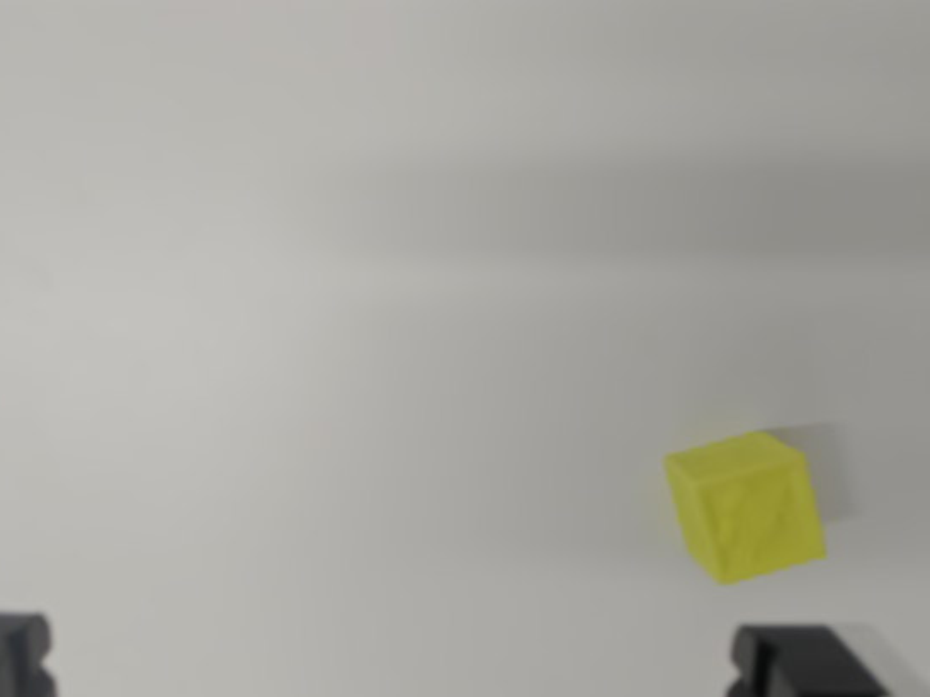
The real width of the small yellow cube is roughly 6.5cm.
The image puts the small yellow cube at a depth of 42.2cm.
